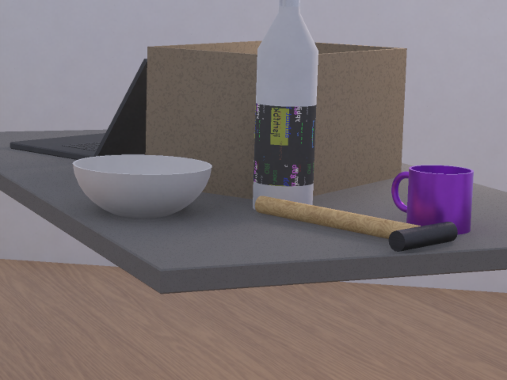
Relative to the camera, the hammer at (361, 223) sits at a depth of six feet.
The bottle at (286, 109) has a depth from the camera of seven feet.
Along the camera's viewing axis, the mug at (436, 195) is six feet out.
